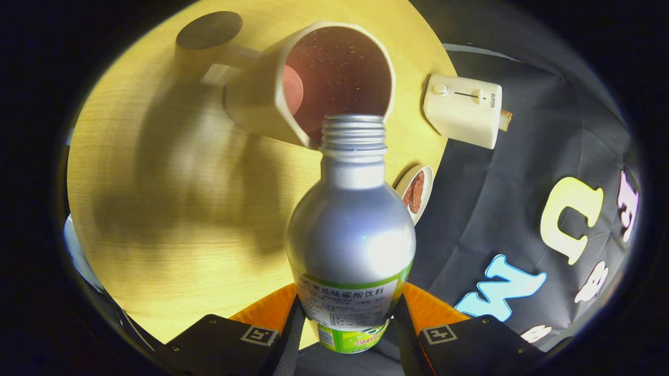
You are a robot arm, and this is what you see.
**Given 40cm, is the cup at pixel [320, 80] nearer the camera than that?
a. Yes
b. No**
a.

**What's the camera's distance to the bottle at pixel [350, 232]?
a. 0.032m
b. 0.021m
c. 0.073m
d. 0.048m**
c.

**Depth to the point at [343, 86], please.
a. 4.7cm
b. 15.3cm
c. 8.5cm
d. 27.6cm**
b.

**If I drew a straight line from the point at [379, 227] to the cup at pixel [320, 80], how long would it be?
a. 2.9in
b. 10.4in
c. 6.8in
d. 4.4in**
c.

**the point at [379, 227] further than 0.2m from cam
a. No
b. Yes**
a.

